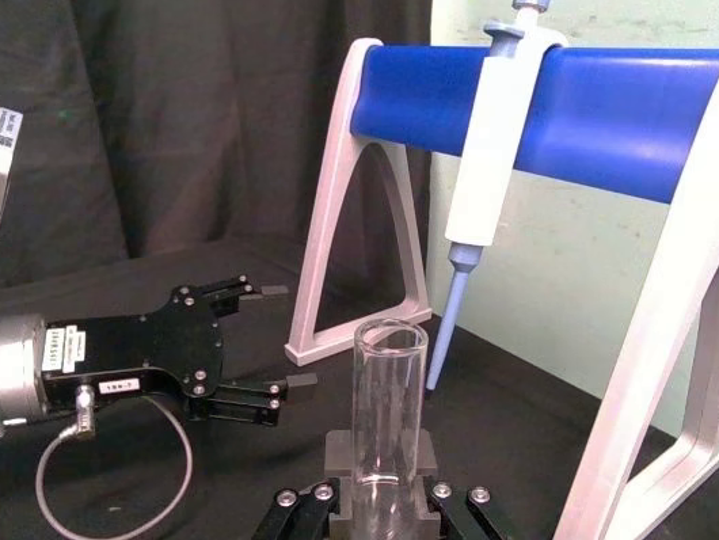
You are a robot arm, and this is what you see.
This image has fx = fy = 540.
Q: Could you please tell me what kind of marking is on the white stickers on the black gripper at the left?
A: Printed black text
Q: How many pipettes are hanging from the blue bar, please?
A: One pipette
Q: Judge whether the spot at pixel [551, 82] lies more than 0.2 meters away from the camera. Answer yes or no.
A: Yes.
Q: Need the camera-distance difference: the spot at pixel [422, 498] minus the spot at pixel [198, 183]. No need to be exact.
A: About -0.59 meters.
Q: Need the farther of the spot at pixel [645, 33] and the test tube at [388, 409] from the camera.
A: The spot at pixel [645, 33].
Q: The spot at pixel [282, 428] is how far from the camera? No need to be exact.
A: About 0.41 meters.
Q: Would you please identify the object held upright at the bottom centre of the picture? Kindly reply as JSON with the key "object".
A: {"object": "glass test tube"}
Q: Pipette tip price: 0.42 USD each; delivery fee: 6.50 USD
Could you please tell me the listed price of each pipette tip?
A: 0.42 USD
